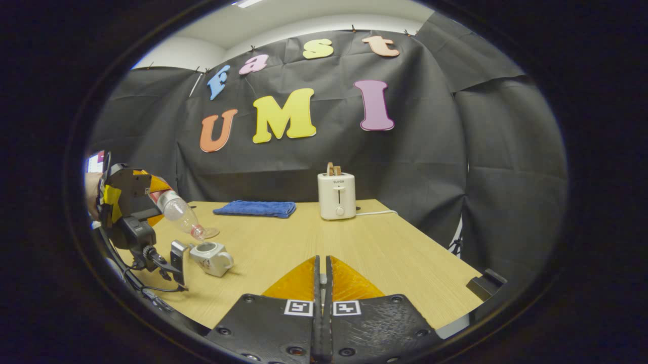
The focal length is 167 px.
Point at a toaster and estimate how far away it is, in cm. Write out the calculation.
Position in the image: (336, 195)
Edges: (318, 192), (354, 189)
Size in the image = sqrt((354 - 318)^2 + (192 - 189)^2) = 36 px
Real size: about 12.9 cm
Distance from the camera = focal length * real size / size in the image = 167 * 12.9 / 36 = 59.8 cm
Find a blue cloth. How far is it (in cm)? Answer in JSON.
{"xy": [255, 208], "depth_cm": 68.3}
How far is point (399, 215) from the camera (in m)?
0.775
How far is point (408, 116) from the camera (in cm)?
63.5
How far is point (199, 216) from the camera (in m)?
0.648
